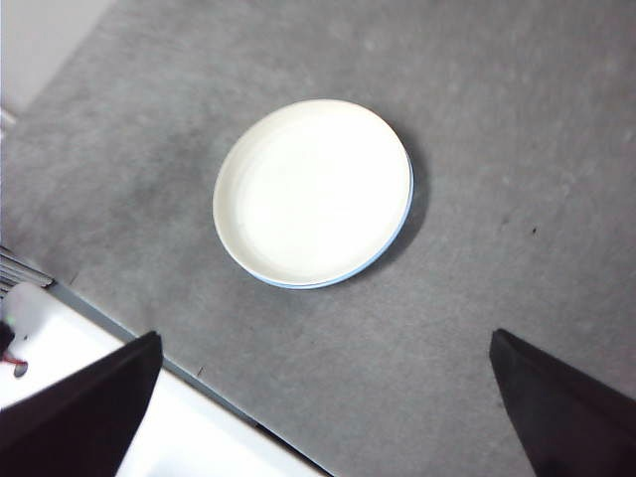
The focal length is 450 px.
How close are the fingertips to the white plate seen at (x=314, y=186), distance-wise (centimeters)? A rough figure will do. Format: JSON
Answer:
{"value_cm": 35}
